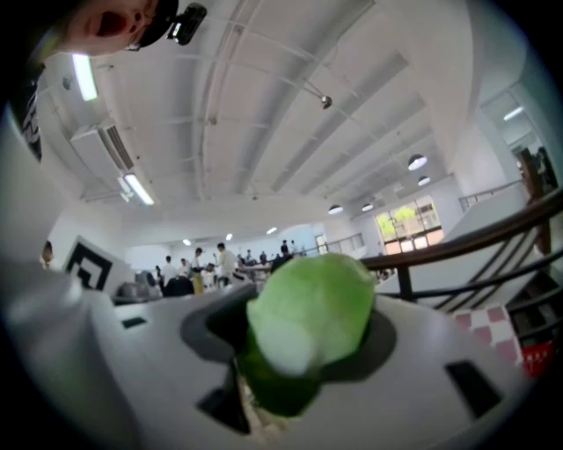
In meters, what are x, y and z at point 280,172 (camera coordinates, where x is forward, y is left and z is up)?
(4.151, 0.144, 1.557)

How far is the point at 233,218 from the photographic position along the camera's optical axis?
415.7cm

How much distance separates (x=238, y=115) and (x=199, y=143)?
877 millimetres

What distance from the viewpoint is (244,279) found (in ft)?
5.225

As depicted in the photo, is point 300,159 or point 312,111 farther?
point 300,159

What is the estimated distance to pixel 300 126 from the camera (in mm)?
2569

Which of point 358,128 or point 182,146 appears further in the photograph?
point 358,128

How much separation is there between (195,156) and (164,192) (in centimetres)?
179.8

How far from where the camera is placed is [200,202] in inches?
150.32

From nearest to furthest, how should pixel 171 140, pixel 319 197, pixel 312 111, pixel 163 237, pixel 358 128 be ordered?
pixel 171 140 → pixel 312 111 → pixel 358 128 → pixel 163 237 → pixel 319 197

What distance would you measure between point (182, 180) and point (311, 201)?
465.5 centimetres

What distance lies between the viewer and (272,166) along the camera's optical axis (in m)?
3.715

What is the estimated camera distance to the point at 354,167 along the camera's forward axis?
4.204 metres

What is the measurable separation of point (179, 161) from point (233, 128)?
1431 millimetres

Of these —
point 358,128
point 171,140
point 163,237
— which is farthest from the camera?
point 163,237

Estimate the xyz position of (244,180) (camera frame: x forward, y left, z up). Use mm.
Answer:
(3891, 1250, 1234)

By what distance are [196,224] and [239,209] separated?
57.86 inches

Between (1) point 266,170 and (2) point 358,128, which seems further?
(1) point 266,170

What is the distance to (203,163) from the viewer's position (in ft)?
7.743

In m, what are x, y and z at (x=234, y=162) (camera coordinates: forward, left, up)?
(3.020, 1.249, 1.455)

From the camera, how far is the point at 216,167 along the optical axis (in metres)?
2.917

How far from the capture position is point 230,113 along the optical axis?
1.798 m

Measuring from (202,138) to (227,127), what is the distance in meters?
0.496
